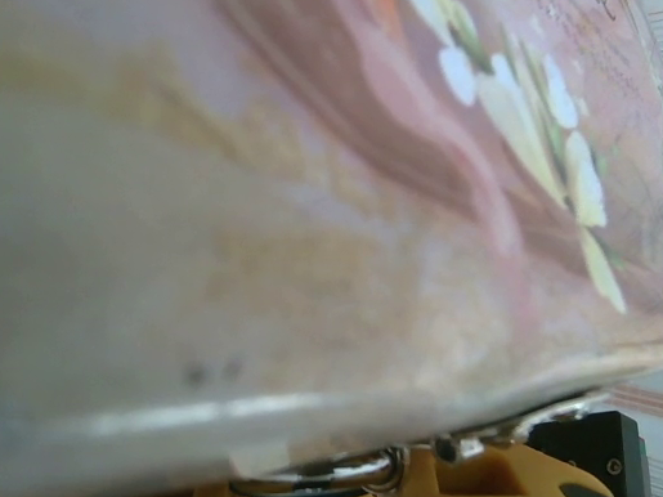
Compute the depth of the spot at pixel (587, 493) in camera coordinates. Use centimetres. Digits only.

6.2

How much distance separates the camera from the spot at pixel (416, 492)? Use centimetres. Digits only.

6.2

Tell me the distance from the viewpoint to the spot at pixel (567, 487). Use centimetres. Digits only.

6.3

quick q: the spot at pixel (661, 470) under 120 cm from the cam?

yep

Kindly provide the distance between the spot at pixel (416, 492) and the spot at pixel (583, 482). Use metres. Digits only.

0.022

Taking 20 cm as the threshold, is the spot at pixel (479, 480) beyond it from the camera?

nope

